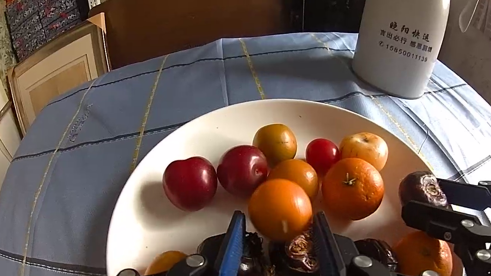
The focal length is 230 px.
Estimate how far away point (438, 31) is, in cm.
23.2
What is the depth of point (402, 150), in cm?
18.9
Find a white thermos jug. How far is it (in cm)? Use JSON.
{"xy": [407, 5], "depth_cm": 21.8}
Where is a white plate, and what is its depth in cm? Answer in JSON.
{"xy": [147, 225], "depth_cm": 14.4}
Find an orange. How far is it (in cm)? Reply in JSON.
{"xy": [353, 187], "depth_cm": 14.3}
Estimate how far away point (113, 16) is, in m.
0.625
